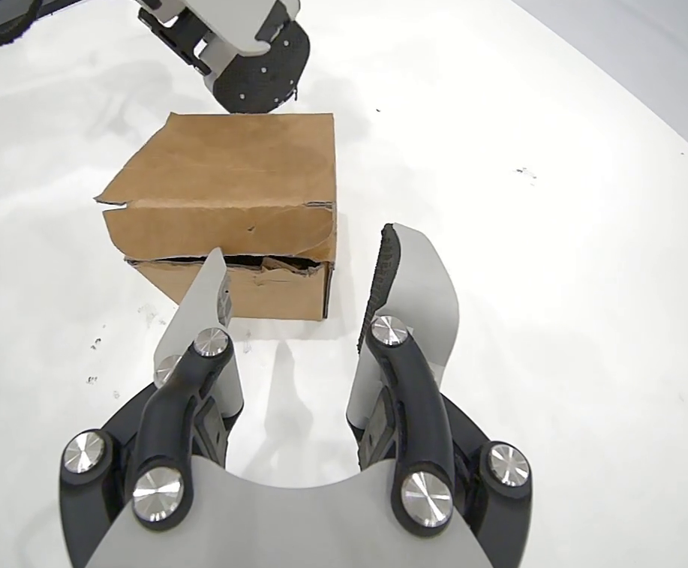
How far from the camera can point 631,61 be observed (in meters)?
1.204

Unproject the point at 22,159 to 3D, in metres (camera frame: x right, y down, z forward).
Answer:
(-0.248, -0.094, 0.252)

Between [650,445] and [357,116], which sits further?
[357,116]

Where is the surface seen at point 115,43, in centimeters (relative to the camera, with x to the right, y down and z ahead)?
(-21.2, -22.0, 30.2)

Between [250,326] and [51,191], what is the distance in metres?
0.183

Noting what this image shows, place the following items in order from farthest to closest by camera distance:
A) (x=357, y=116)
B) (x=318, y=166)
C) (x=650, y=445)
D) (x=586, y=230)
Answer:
1. (x=357, y=116)
2. (x=586, y=230)
3. (x=650, y=445)
4. (x=318, y=166)

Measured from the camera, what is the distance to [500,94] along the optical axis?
29.0 centimetres

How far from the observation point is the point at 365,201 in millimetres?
249

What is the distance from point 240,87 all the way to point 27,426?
0.716 feet

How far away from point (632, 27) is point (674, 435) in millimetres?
1710

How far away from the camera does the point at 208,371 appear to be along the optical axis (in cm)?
8.3

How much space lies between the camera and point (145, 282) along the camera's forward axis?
0.222 meters

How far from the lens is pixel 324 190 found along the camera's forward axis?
0.135 meters

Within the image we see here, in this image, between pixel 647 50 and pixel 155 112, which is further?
pixel 647 50

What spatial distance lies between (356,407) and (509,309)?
6.21 inches

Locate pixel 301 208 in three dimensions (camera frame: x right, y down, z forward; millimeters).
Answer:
(-16, -26, 129)

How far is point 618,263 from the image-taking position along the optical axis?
0.241 meters

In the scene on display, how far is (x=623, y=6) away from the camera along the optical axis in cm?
132.2

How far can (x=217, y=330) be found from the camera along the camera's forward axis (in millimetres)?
92

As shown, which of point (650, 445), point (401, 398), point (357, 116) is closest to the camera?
point (401, 398)

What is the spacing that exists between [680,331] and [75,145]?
431 mm

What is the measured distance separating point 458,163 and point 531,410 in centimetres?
16.4

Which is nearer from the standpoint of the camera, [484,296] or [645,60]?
[484,296]
